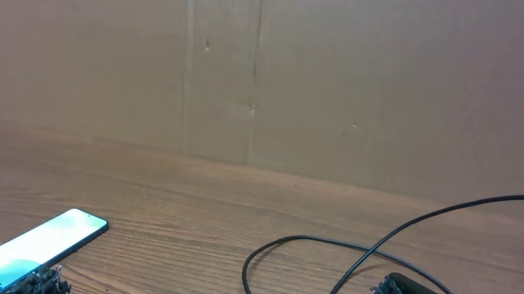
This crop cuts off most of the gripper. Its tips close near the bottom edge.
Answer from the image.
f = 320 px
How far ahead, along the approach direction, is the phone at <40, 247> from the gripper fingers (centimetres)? 23.9
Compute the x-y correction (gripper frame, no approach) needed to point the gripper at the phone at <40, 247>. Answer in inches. left: 9.1 and down: 6.8
